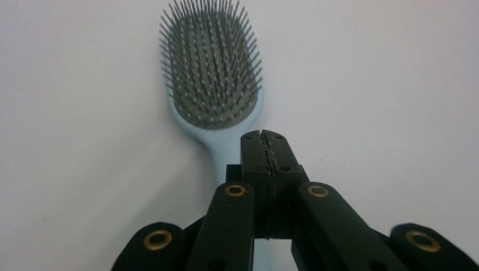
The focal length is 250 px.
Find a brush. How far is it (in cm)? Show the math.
Position in the image: (211, 69)
Edges: (169, 96), (260, 84)
Span in pixels = sqrt((260 - 169)**2 + (96 - 84)**2) = 92 px
Real span ~ 6.8 cm
Distance from the camera = focal length * real span / span in pixels = 250 * 6.8 / 92 = 18.5 cm
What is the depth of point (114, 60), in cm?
21.2
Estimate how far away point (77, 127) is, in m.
0.19
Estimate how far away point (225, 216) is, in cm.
6.1
